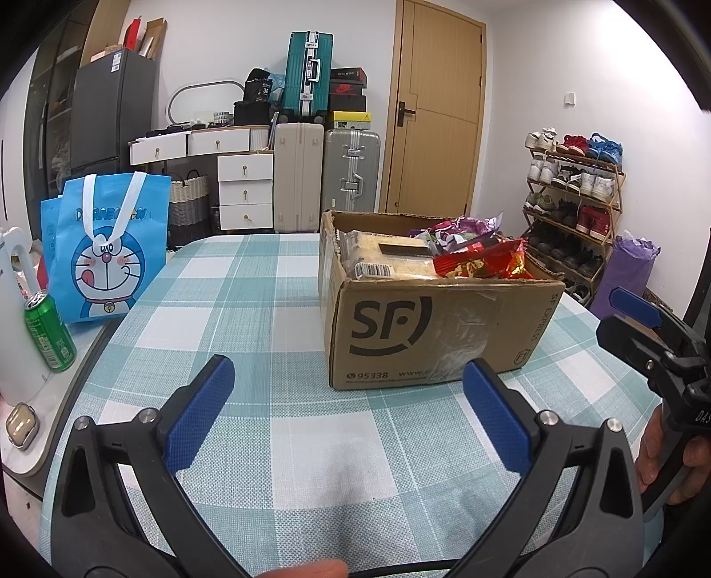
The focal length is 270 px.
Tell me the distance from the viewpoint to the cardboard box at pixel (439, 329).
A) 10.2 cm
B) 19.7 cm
B
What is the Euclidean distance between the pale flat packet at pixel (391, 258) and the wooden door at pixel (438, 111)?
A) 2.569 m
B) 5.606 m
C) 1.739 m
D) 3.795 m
A
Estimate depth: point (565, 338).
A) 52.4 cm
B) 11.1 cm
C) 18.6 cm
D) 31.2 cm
D
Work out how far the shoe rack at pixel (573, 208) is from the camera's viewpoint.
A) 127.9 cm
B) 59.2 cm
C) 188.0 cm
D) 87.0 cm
A
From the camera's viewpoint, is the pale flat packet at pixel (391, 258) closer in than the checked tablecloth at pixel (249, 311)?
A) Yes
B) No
A
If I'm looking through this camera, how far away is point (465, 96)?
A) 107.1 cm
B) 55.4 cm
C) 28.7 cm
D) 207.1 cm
D
